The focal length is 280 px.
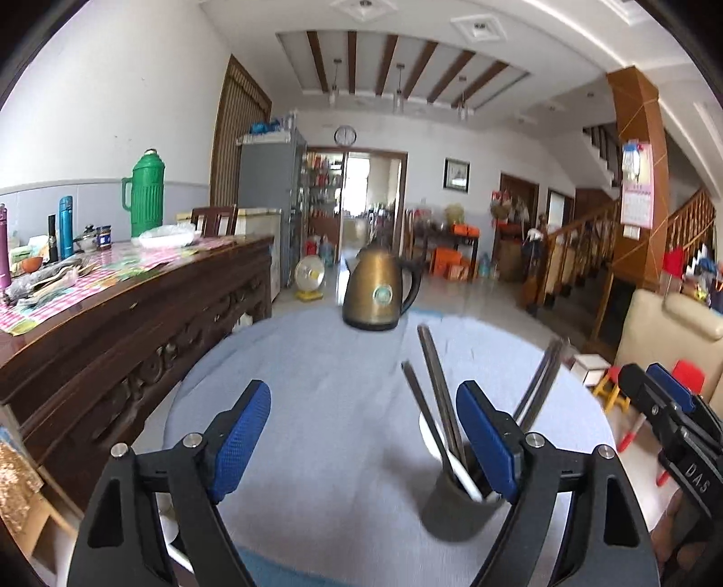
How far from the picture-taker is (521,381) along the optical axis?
510 millimetres

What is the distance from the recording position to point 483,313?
2798 mm

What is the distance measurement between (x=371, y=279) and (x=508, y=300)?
3382 mm

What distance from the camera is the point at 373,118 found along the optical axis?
382.6 cm

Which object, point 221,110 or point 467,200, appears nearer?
point 221,110

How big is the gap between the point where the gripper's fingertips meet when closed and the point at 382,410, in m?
0.32

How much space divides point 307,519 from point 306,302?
247.8 cm

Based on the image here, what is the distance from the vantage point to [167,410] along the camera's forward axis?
369 millimetres

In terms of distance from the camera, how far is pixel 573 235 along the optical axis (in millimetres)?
2592

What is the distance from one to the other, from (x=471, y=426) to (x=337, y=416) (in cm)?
33.5

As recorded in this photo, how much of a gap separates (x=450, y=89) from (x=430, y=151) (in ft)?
4.65

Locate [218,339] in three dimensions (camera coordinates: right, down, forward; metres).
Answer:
(-0.345, 0.071, 0.606)

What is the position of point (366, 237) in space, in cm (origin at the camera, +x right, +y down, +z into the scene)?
(8.8, -129.6, 484.4)

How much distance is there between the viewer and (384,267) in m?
0.68

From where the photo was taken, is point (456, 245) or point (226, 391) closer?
point (226, 391)

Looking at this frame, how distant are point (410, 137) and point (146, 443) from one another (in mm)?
4960

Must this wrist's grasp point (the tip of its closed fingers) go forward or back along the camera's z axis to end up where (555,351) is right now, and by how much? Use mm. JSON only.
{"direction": "forward", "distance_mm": 67}

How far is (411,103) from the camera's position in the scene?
3.24 meters

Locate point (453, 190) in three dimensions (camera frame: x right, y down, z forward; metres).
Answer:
(1.609, -2.089, 4.343)

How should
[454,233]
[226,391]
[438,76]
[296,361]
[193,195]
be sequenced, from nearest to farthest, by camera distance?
1. [226,391]
2. [296,361]
3. [193,195]
4. [438,76]
5. [454,233]

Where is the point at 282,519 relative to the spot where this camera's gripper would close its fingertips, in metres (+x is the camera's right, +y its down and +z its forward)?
(-0.084, 0.188, 0.094)

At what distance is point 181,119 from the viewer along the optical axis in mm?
1330

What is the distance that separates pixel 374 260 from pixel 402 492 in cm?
52.6

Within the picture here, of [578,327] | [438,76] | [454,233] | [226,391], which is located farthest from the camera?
[454,233]

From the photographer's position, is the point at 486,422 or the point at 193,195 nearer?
the point at 486,422

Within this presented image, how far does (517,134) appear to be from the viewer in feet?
12.75

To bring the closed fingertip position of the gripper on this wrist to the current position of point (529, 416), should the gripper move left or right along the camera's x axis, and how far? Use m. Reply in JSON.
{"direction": "right", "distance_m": 0.140}
